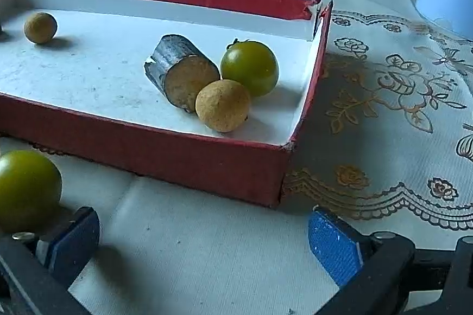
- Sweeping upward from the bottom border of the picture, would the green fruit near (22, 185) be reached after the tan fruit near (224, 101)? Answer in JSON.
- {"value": "no"}
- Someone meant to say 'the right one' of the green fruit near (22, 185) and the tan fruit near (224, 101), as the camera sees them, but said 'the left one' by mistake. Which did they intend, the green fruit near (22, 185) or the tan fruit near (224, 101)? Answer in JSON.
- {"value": "the tan fruit"}
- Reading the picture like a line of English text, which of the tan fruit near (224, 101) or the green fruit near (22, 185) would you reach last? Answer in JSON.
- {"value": "the tan fruit"}
